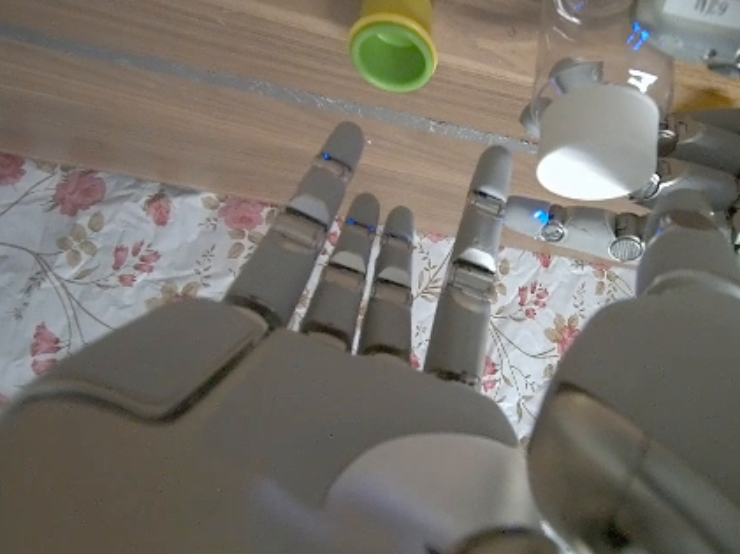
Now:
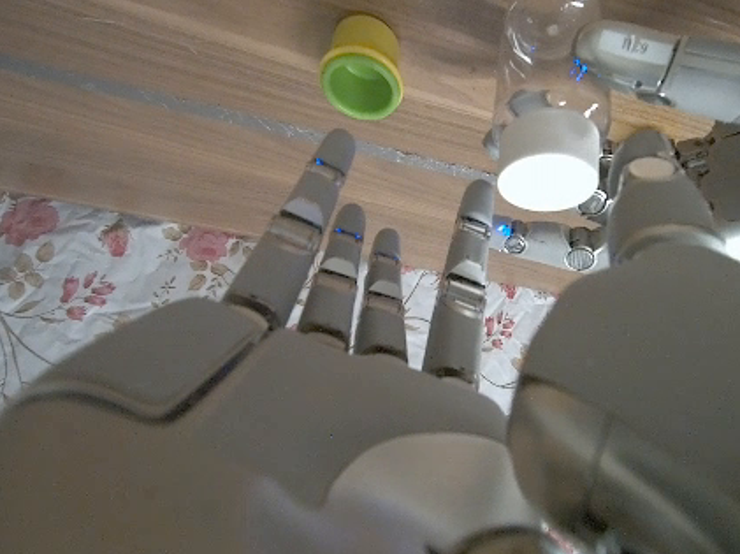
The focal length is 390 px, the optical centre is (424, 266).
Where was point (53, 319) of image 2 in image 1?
[107, 285]
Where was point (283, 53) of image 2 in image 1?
[311, 21]
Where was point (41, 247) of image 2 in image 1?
[92, 217]
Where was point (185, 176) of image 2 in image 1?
[219, 148]
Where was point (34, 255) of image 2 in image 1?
[86, 225]
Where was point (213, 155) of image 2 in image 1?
[245, 127]
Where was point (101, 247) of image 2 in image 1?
[145, 216]
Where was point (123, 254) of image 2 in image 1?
[167, 223]
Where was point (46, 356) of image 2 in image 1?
[104, 319]
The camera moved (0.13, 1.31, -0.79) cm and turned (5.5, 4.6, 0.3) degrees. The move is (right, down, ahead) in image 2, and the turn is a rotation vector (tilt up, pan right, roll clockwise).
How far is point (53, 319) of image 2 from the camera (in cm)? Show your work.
Match in image 1: (107, 285)
Lens distortion: small
Corrected for the turn = (107, 285) rotated by (-5.5, -4.6, -0.3) degrees = (48, 328)
Disparity in y = 328 - 319 = 9 px, too small to triangulate
Depth by eye: about 48.0 cm
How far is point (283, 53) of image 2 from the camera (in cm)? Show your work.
Match in image 1: (311, 21)
Lens distortion: small, but non-square pixels can throw off triangulation
Depth by eye: about 27.5 cm
